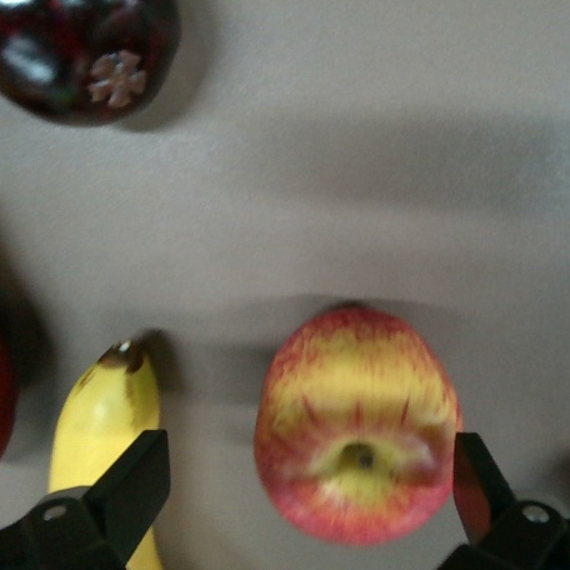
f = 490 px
(1) what's the side-to-side gap from the fingers to the apple located at 359,443
I need it in mm. A rough figure will do. Digits only. Positive means right.
Solution: 16
(2) Which one, up or down in the camera frame, makes the tool point straight at the apple located at 359,443?
Solution: up
